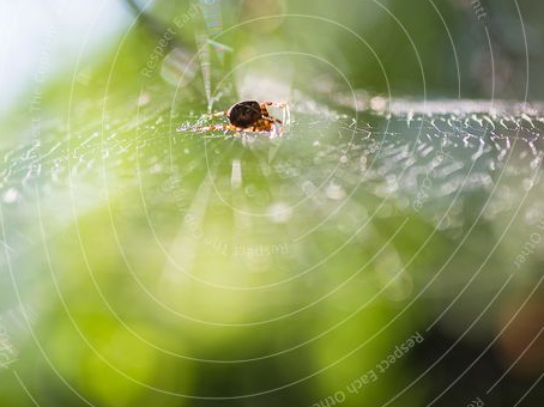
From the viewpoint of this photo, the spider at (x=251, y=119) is 13.9 centimeters away.
